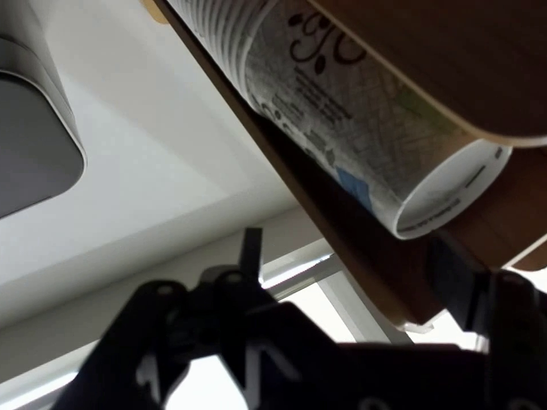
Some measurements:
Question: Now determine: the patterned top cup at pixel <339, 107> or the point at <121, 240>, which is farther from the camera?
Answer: point at <121, 240>

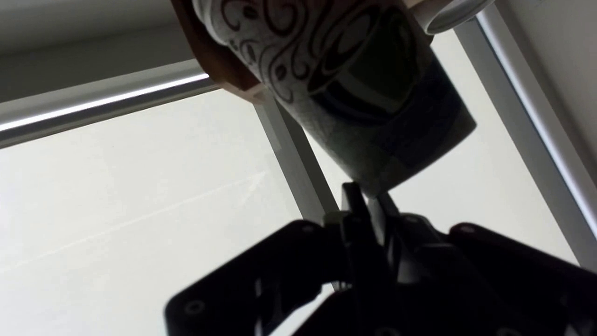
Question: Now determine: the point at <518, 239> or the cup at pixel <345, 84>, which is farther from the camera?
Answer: point at <518, 239>

